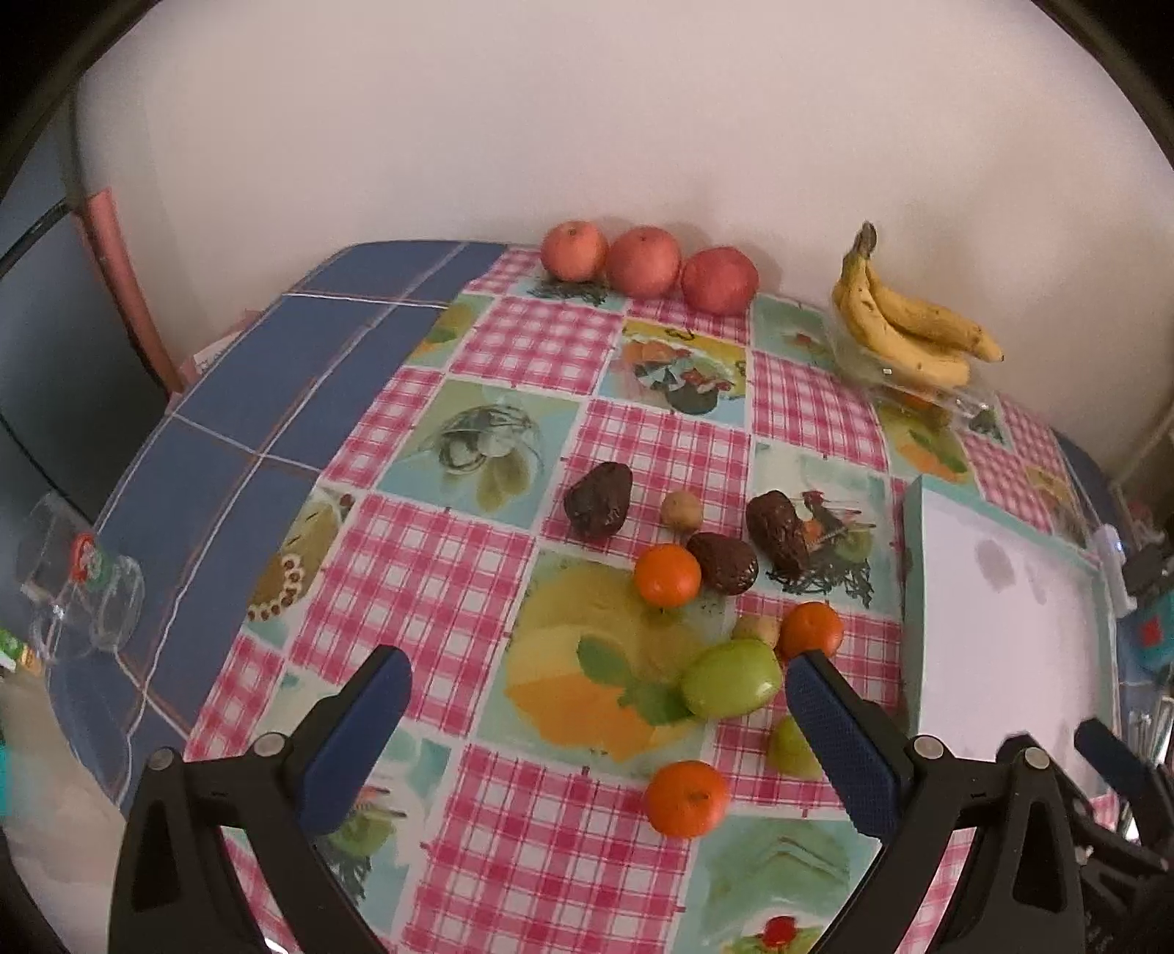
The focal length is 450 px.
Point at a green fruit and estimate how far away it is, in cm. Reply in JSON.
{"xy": [735, 677], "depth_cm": 19.6}
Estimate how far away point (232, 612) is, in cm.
22.2
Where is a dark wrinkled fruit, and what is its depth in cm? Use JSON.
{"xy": [596, 501], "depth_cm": 24.8}
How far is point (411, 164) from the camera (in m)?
0.41
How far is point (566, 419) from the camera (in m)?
0.32
